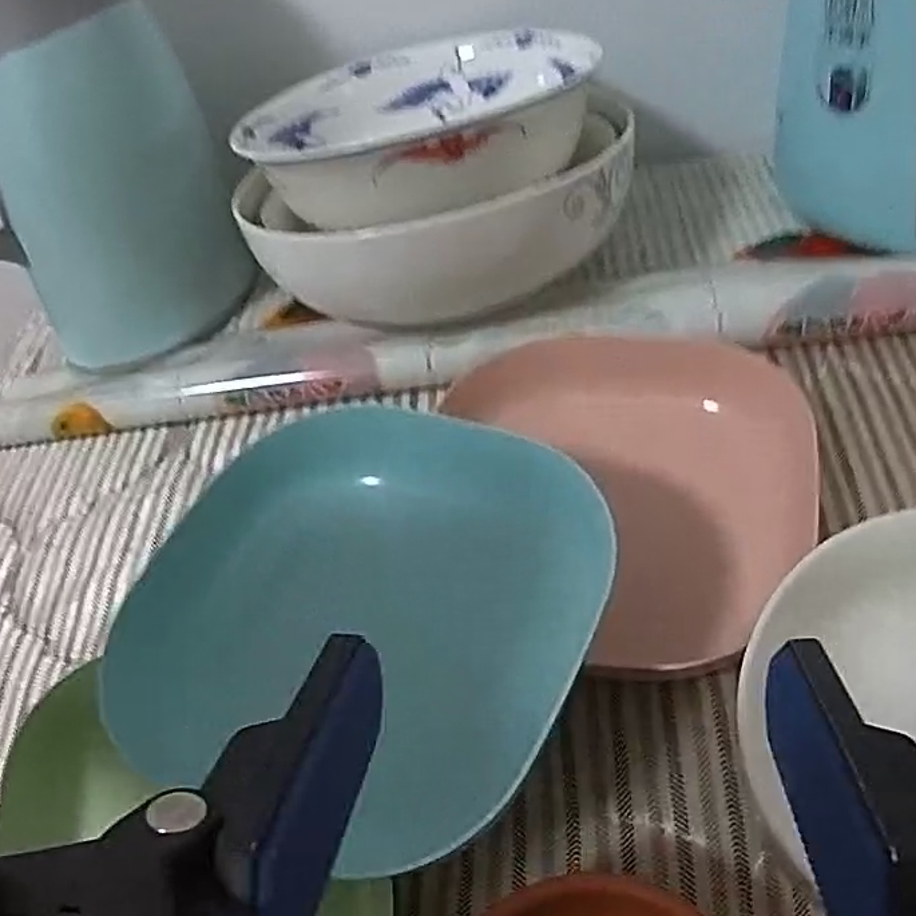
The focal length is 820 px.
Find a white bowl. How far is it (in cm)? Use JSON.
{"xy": [458, 265], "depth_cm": 31.5}
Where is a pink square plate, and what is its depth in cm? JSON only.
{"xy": [694, 440], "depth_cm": 31.8}
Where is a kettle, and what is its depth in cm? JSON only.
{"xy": [909, 54], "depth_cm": 30.5}
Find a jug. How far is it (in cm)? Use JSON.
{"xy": [107, 181], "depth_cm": 33.4}
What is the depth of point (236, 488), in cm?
25.6
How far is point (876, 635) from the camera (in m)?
0.215
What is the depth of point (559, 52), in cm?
38.6
